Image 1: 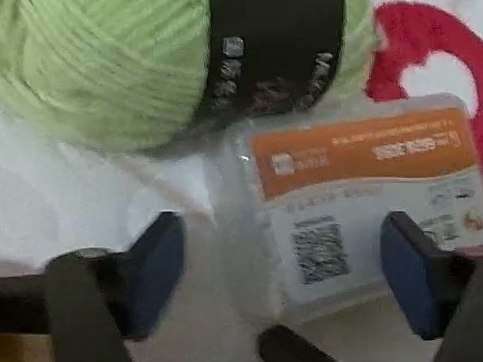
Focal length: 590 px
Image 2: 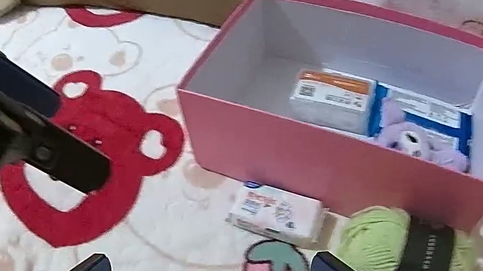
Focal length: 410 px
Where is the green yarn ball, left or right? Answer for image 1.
left
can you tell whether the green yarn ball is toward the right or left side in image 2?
right
